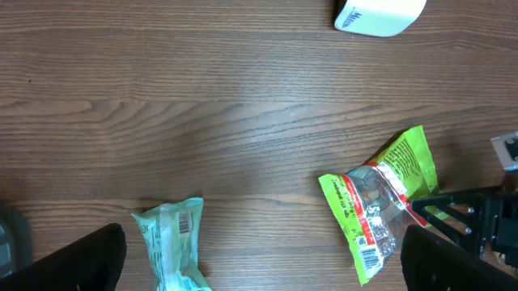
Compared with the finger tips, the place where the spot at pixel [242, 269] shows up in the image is lower.
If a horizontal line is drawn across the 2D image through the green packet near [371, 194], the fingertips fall below it.
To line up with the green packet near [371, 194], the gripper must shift right.
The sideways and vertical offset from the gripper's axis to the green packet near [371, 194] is 0.139 m right and 0.126 m down.
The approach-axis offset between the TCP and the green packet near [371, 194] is 0.198 m.
